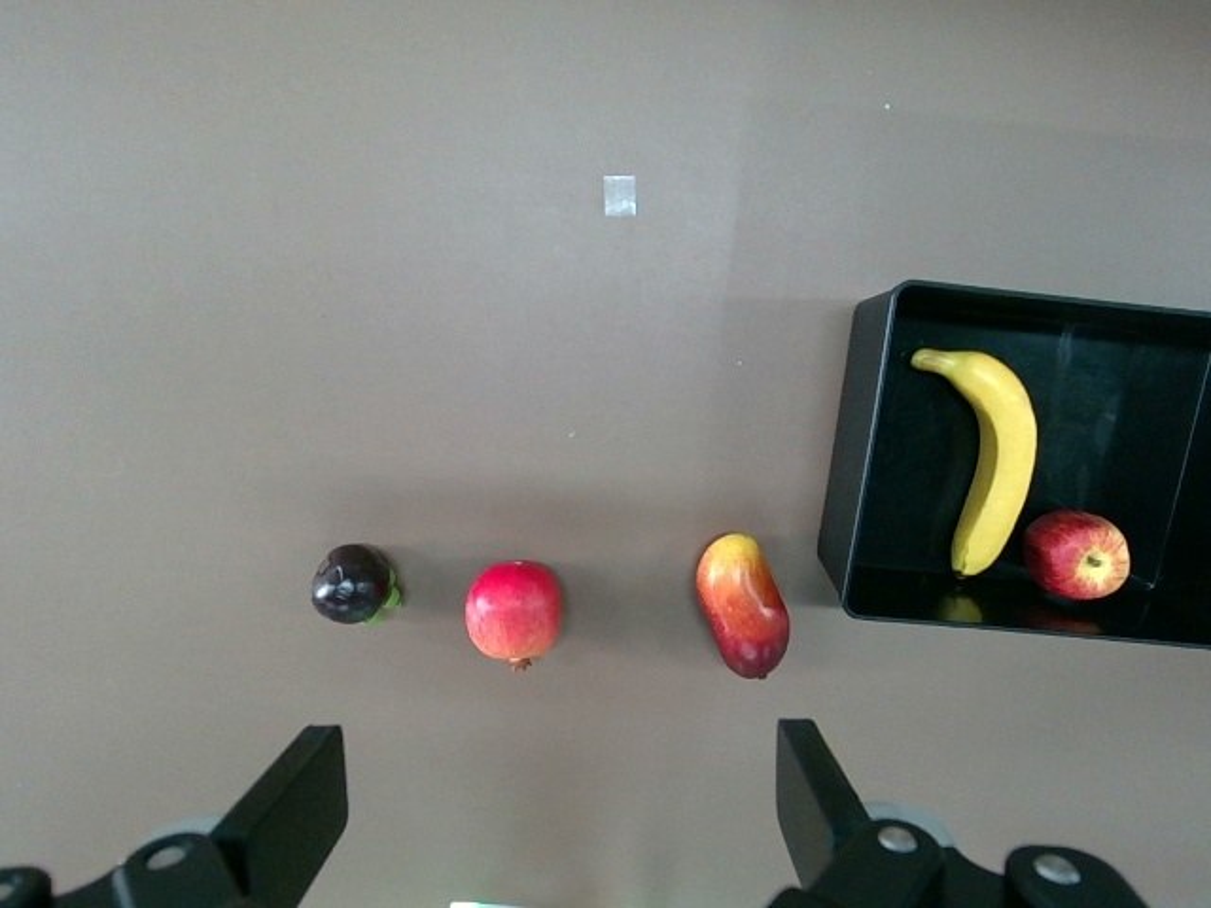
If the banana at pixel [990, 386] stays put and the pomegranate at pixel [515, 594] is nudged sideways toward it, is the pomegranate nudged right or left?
Right.
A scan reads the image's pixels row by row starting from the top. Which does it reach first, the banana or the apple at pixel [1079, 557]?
The banana.
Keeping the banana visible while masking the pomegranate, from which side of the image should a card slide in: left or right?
Left.
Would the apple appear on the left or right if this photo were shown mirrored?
Left.
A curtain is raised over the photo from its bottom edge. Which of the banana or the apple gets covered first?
The apple.
